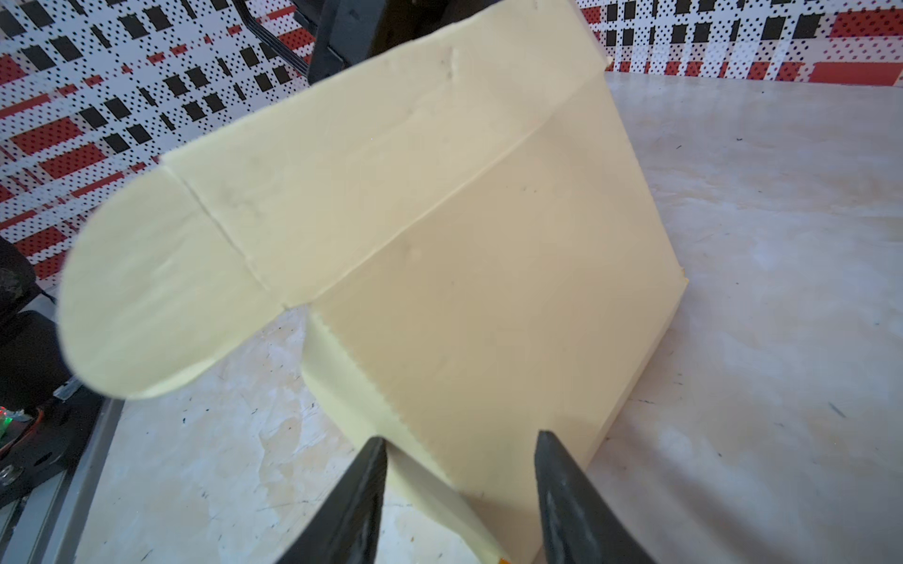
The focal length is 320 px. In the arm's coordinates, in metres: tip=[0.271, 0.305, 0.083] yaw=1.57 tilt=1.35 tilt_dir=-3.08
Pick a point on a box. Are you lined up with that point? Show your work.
Box: pixel (464, 245)
Going straight down, the gripper lands at: (453, 455)
Offset right in the image ≈ 0.014 m
Offset up in the image ≈ 0.041 m
Image right, in the arm's axes = (cos(yaw), sin(yaw)) = (cos(1.57), sin(1.57)) = (0.001, 1.000)
Image up, in the arm's axes = (-sin(yaw), cos(yaw)) = (-1.000, 0.001)
Move = offset right * image right + offset up * image up = 0.014 * (0.001, 1.000) + 0.041 * (-1.000, 0.001) = (-0.041, 0.014) m
Target = tip + move = (0.271, 0.305) + (-0.041, 0.014) = (0.230, 0.319) m
Length of the move = sqrt((-0.041)^2 + 0.014^2) = 0.043 m
Lined up (within 0.02 m)? 0.043 >= 0.02, so no
